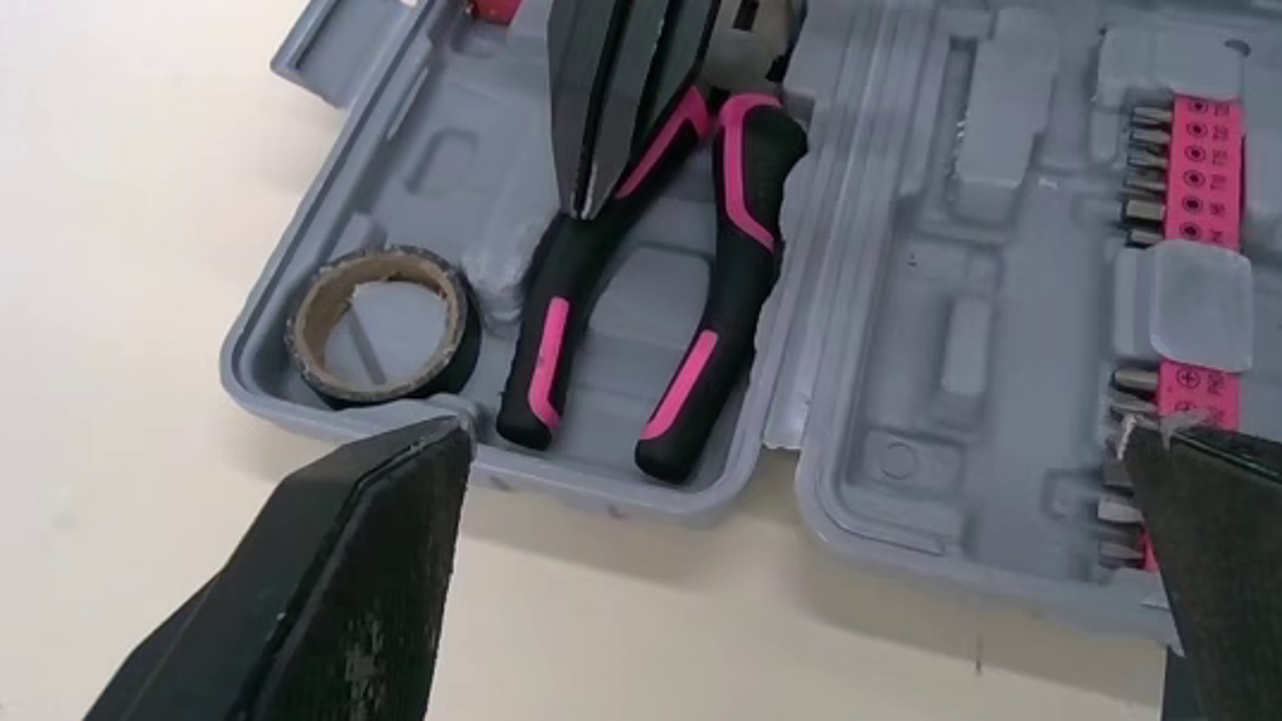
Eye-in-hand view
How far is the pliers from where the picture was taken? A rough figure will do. 9 inches
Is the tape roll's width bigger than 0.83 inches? yes
